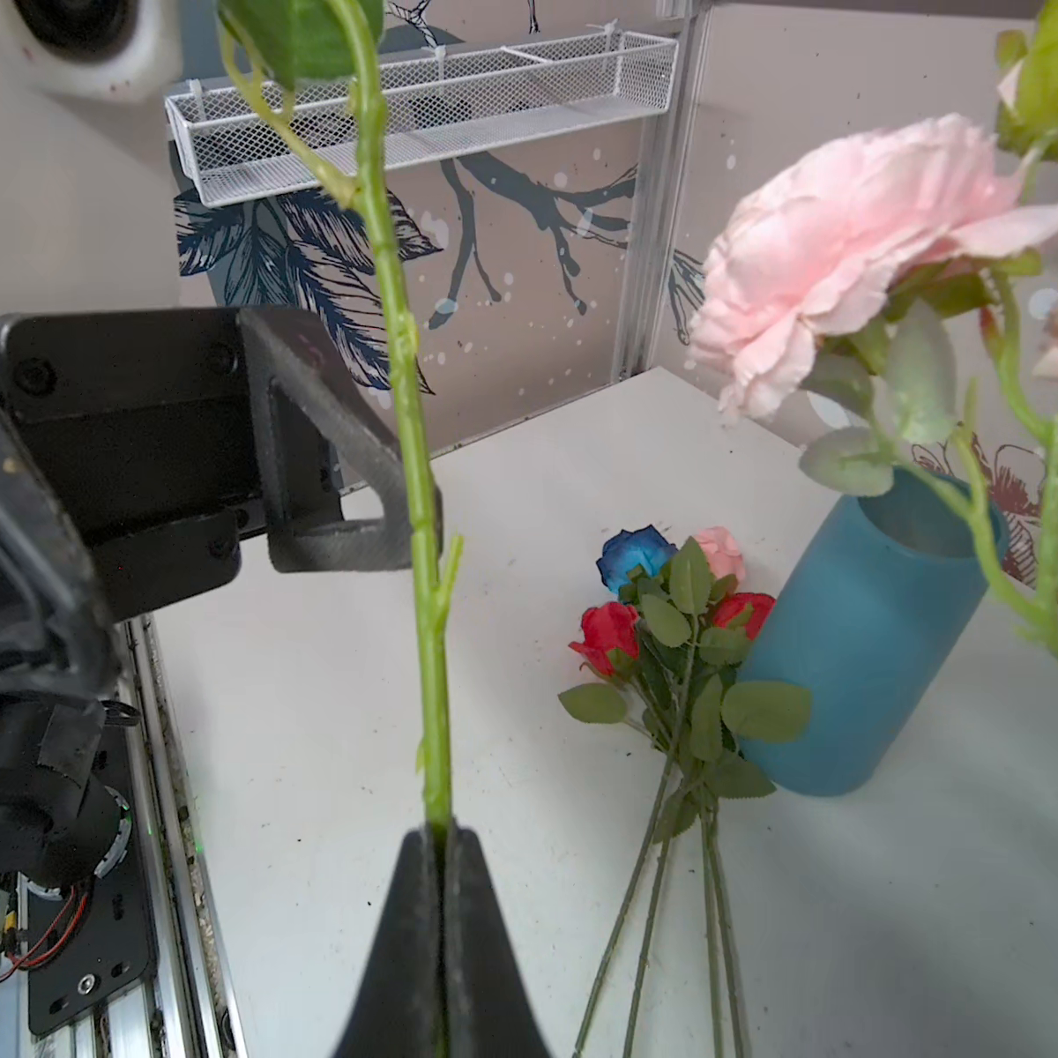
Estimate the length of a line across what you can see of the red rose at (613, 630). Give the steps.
Real span ≈ 5.5 cm
Opposite edges: (586, 660), (634, 609)
Span in the image = √((634 − 586)² + (660 − 609)²) = 70 px
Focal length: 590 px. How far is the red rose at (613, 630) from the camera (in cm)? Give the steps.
Distance = focal length × real span / span in the image = 590 × 5.5 / 70 = 46.4 cm
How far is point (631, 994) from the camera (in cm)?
34.9
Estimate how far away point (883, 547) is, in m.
0.29
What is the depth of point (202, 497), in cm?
15.8
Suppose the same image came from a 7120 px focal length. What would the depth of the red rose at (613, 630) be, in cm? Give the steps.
Distance = focal length × real span / span in the image = 7120 × 5.5 / 70 = 559.4 cm
